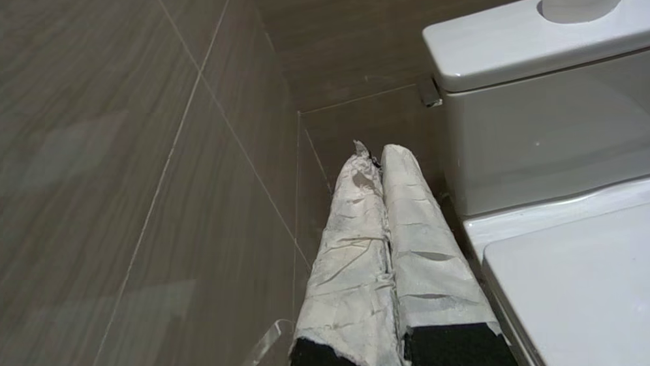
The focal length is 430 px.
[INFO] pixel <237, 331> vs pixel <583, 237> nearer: Pixel <237, 331>.
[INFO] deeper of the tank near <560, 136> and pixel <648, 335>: The tank near <560, 136>.
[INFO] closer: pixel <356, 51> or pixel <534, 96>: Pixel <534, 96>.
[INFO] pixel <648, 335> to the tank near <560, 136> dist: 30.1 centimetres.
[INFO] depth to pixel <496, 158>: 67.3 centimetres.
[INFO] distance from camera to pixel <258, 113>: 61.8 centimetres.
